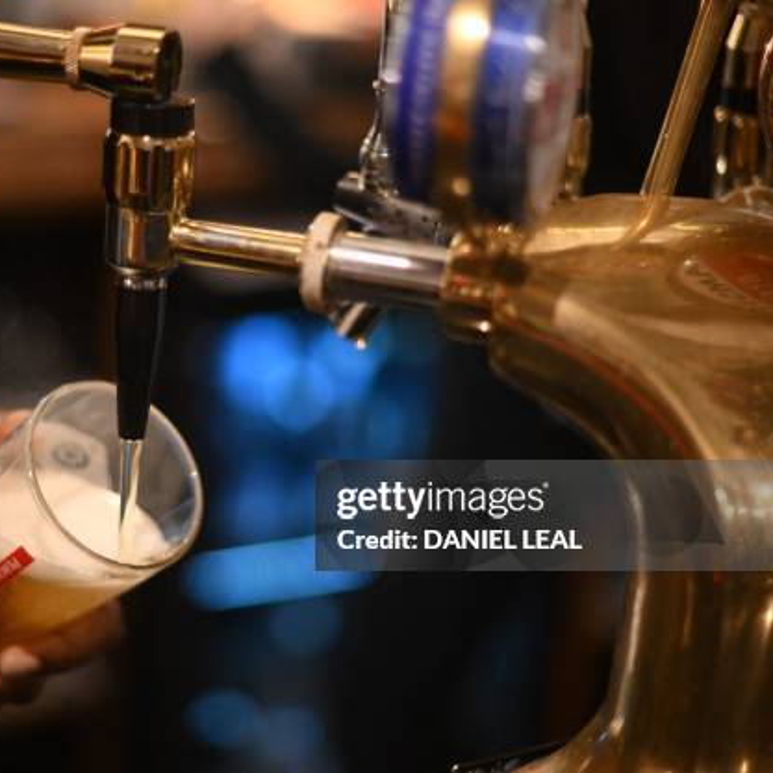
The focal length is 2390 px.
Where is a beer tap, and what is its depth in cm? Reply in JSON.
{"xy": [164, 186], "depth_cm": 66.0}
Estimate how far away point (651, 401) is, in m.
0.626
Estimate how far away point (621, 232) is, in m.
0.644
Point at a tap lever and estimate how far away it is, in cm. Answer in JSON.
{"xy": [34, 54], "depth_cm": 66.6}
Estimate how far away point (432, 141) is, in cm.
56.9
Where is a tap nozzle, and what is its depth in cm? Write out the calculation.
Location: (145, 234)
Opposite edges: (130, 438), (152, 104)
Size in the image = √((152 - 130)² + (438 - 104)²) = 335 px
Actual size ≈ 9.3 cm
Depth = focal length × actual size / size in the image = 2390 × 9.3 / 335 = 66.3 cm
